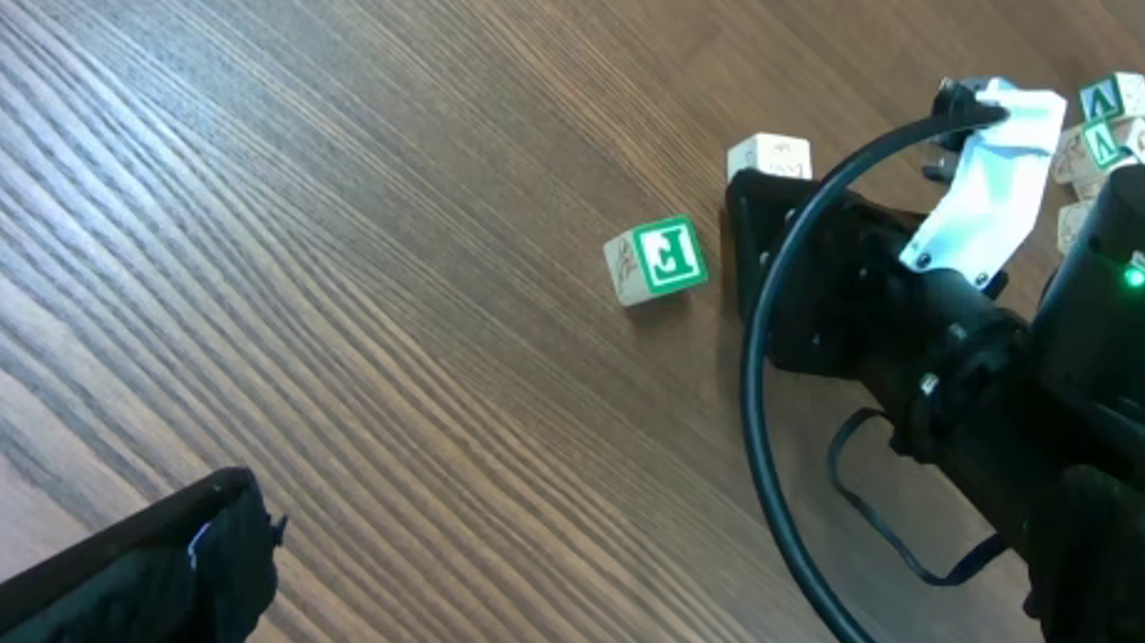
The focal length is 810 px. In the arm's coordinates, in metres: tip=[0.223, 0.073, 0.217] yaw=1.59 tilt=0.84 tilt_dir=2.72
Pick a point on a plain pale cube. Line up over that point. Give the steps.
Plain pale cube: pixel (773, 152)
Going straight down, the gripper lands at: (388, 471)
Offset right in the picture: about 0.154 m
Offset up in the picture: about 0.142 m
Picture right, in the arm's axes = (cos(yaw), sin(yaw)) = (cos(1.59), sin(1.59)) = (-0.019, 1.000)
Picture up, in the arm's axes = (-sin(yaw), cos(yaw)) = (-1.000, -0.019)
Move = offset right * picture right + offset up * picture up = 0.154 * (-0.019, 1.000) + 0.142 * (-1.000, -0.019) = (-0.145, 0.151) m
Target = tip + move = (0.223, 0.073) + (-0.145, 0.151) = (0.078, 0.224) m
Length of the move = sqrt((-0.145)^2 + 0.151^2) = 0.209 m
Lined up before moving (within 0.02 m)? 0.209 >= 0.02, so no
